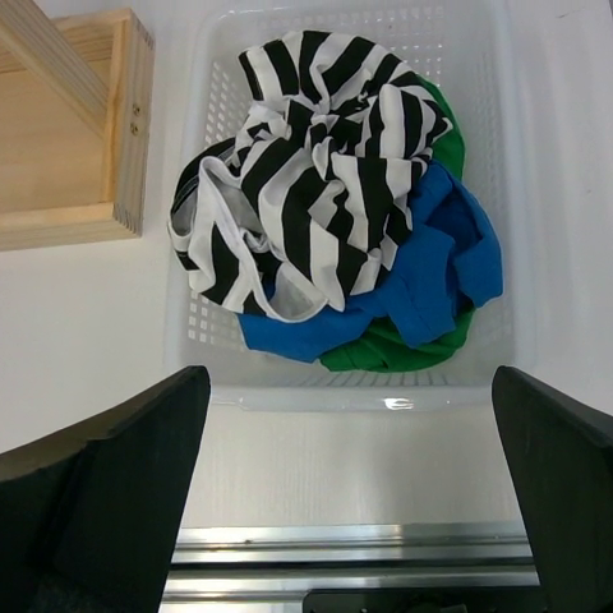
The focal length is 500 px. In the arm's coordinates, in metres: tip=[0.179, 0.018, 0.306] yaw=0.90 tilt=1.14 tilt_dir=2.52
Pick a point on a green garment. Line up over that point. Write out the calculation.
Green garment: at (379, 351)
Going straight down, the gripper lands at: (397, 422)
Error right in the image ≈ -0.011 m
Error up in the image ≈ 0.055 m
Image right, in the arm's axes = (cos(yaw), sin(yaw)) = (cos(0.90), sin(0.90)) = (0.622, 0.783)
Image up, in the arm's axes = (-sin(yaw), cos(yaw)) = (-0.783, 0.622)
Move = error right × image right + error up × image up = -0.011 × (0.622, 0.783) + 0.055 × (-0.783, 0.622) = (-0.050, 0.026) m
Goal = tip + move = (0.179, 0.018) + (-0.050, 0.026) = (0.129, 0.044) m
Distance to move = √((-0.050)² + 0.026²) = 0.056 m
Lined up to begin with (within 0.02 m)? 0.056 ≥ 0.02, so no
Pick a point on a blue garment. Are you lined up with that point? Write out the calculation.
Blue garment: at (447, 267)
Going straight down, the gripper lands at: (397, 422)
Error right in the image ≈ 0.044 m
Error up in the image ≈ 0.102 m
Image right, in the arm's axes = (cos(yaw), sin(yaw)) = (cos(0.90), sin(0.90)) = (0.622, 0.783)
Image up, in the arm's axes = (-sin(yaw), cos(yaw)) = (-0.783, 0.622)
Move = error right × image right + error up × image up = 0.044 × (0.622, 0.783) + 0.102 × (-0.783, 0.622) = (-0.052, 0.098) m
Goal = tip + move = (0.179, 0.018) + (-0.052, 0.098) = (0.127, 0.116) m
Distance to move = √((-0.052)² + 0.098²) = 0.111 m
Lined up (within 0.02 m)? 0.111 ≥ 0.02, so no
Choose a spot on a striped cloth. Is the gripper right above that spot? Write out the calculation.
Striped cloth: at (291, 220)
Going straight down, the gripper lands at: (397, 422)
Error right in the image ≈ -0.057 m
Error up in the image ≈ 0.123 m
Image right, in the arm's axes = (cos(yaw), sin(yaw)) = (cos(0.90), sin(0.90)) = (0.622, 0.783)
Image up, in the arm's axes = (-sin(yaw), cos(yaw)) = (-0.783, 0.622)
Move = error right × image right + error up × image up = -0.057 × (0.622, 0.783) + 0.123 × (-0.783, 0.622) = (-0.132, 0.032) m
Goal = tip + move = (0.179, 0.018) + (-0.132, 0.032) = (0.047, 0.050) m
Distance to move = √((-0.132)² + 0.032²) = 0.136 m
Lined up (within 0.02 m)? 0.136 ≥ 0.02, so no
